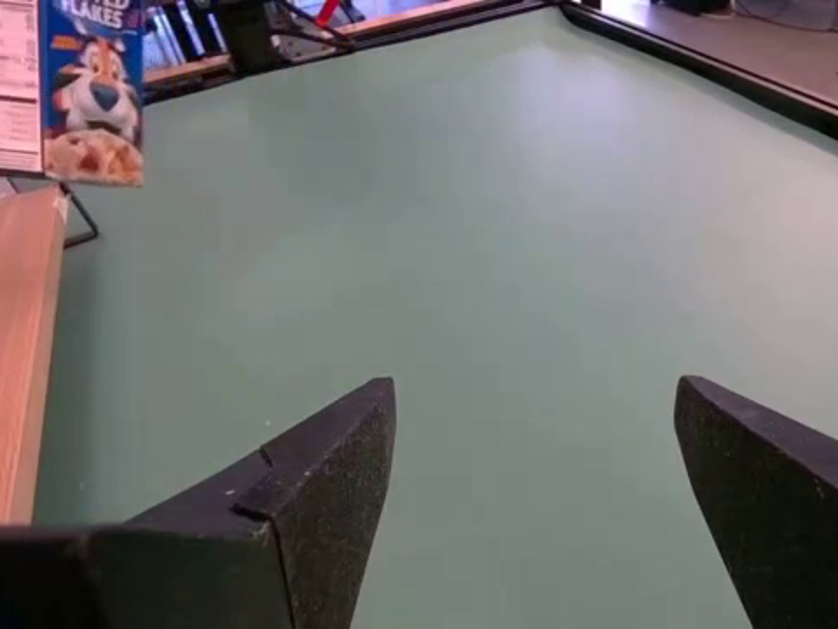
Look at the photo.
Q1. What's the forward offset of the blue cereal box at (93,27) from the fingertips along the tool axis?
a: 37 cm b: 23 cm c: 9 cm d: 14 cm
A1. b

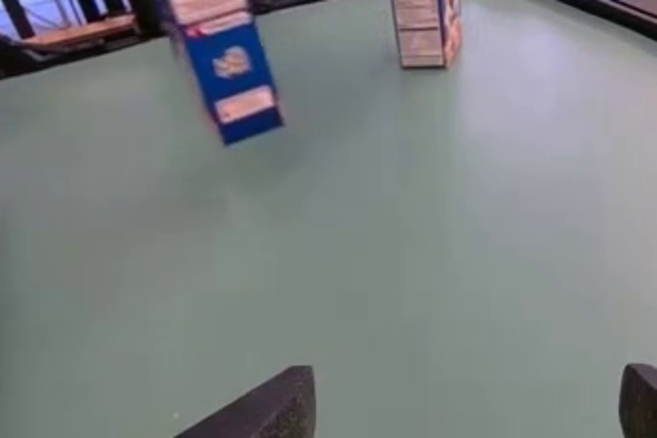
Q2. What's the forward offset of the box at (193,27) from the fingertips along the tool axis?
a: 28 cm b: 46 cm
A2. a

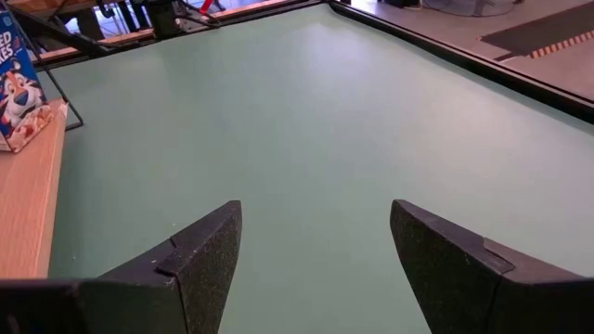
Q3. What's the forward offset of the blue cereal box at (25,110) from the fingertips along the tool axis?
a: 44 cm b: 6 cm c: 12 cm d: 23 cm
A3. d

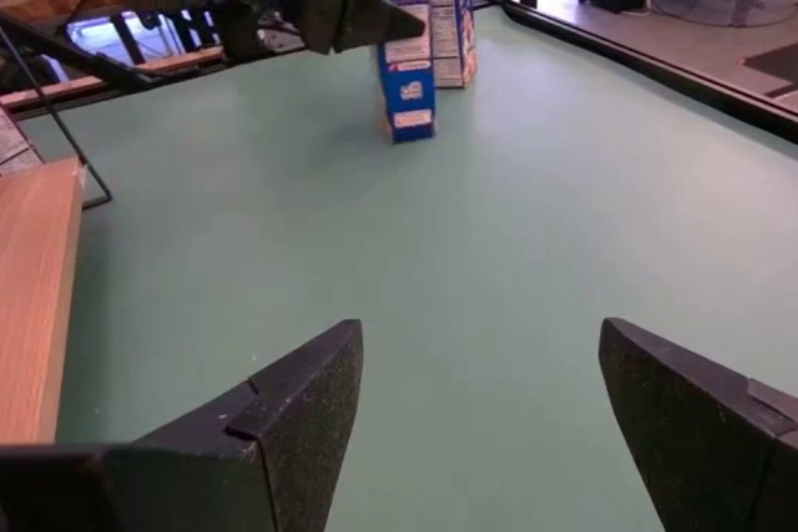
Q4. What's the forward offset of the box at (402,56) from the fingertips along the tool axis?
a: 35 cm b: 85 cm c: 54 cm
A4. a

